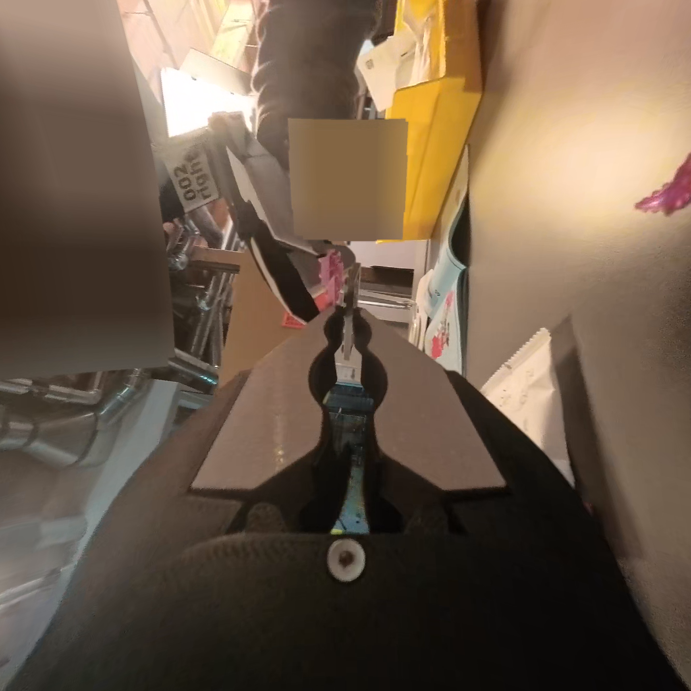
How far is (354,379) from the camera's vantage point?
414.8cm

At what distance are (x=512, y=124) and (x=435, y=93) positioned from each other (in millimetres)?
148

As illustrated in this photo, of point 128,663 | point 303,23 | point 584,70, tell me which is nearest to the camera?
point 128,663

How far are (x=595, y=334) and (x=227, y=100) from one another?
1.068 m

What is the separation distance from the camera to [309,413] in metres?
0.081

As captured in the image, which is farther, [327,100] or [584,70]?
[327,100]

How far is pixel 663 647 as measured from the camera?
8.7 cm

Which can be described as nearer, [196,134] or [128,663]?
[128,663]

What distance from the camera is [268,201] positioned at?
0.146 metres

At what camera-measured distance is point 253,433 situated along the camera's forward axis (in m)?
0.076

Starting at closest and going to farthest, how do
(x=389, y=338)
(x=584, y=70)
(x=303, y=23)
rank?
(x=389, y=338)
(x=584, y=70)
(x=303, y=23)

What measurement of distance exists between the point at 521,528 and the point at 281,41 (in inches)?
11.54

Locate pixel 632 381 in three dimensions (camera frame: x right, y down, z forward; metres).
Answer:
(0.099, 0.012, 0.109)

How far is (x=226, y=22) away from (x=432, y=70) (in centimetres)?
575.0

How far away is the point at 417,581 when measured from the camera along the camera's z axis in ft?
0.158

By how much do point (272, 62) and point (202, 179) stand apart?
0.092m

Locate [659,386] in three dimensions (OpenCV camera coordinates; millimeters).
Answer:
(98, 13, 98)

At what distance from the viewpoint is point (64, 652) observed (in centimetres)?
4.5

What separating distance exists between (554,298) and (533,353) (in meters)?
0.031

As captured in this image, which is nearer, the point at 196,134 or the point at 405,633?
the point at 405,633

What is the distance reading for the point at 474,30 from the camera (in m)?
0.389

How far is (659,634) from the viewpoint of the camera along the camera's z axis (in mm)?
88

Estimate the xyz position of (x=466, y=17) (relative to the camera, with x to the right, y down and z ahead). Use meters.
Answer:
(0.152, -0.412, 0.394)
